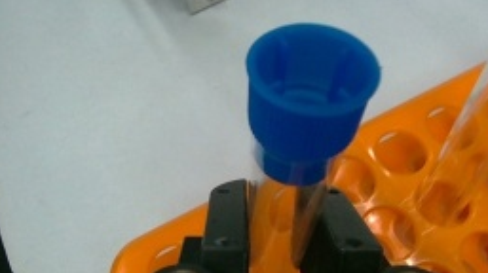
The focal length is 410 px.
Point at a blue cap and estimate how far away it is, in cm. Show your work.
Pixel: (314, 69)
Endpoints: (313, 25), (313, 182)
Span in the image = 182 - 25 = 157 px
True span ~ 2.2 cm
Distance from the camera = focal length * true span / span in the image = 410 * 2.2 / 157 = 5.7 cm
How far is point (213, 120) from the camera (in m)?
0.219
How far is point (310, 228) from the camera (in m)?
0.076
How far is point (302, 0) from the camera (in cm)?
25.3
